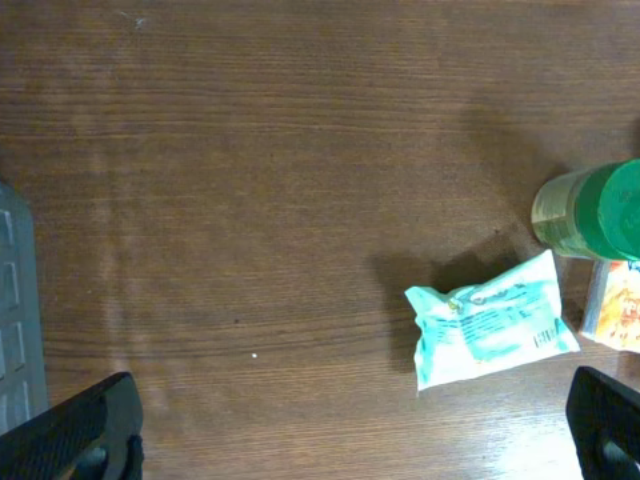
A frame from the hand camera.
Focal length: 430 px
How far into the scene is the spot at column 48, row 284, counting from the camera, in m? 0.324m
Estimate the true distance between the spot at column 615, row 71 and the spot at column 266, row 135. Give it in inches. 11.6in
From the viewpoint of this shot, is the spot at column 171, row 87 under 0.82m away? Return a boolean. True
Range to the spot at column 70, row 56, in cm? 32.5cm
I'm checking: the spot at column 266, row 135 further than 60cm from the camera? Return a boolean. False
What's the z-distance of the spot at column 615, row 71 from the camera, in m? 0.342m
